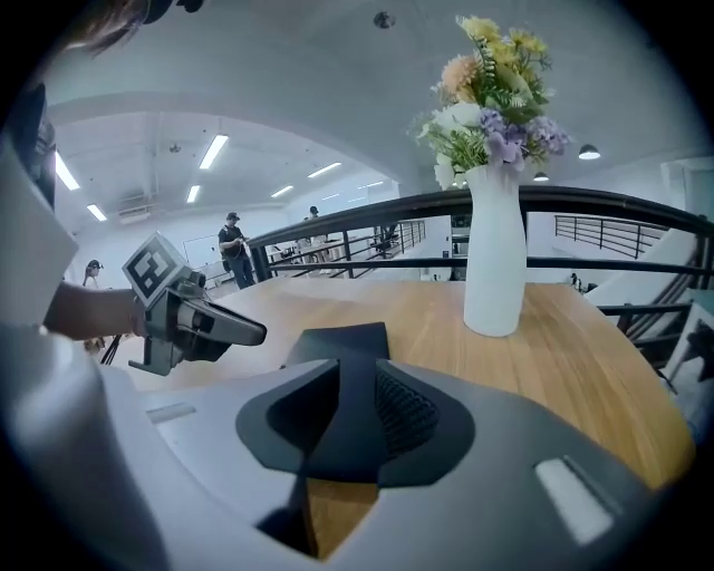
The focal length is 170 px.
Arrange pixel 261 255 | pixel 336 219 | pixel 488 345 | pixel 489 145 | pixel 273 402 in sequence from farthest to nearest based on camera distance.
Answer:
1. pixel 261 255
2. pixel 336 219
3. pixel 488 345
4. pixel 489 145
5. pixel 273 402

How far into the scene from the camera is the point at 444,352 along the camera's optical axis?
203 millimetres

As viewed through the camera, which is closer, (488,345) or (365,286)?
(488,345)

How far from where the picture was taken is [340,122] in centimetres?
177.5

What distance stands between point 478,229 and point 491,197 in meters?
0.048

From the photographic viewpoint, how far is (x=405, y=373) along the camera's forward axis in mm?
83

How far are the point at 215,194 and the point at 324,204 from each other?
3.471 metres

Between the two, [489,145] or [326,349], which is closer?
[489,145]

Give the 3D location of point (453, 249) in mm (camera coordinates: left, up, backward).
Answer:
(-3841, 1187, -6140)

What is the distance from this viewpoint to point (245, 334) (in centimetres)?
17.8

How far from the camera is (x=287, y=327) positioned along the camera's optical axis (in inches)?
13.36

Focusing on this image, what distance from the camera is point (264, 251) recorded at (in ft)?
3.758

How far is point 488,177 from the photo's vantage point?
159 millimetres

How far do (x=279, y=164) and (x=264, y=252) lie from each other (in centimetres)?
413.0

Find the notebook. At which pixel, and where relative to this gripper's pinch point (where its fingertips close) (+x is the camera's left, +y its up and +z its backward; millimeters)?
(340, 341), offset (17, -39, -129)

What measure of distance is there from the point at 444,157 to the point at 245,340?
0.369 m

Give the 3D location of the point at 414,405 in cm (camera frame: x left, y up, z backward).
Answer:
(-2.7, -5.9, -6.6)

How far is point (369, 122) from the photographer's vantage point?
7.390ft
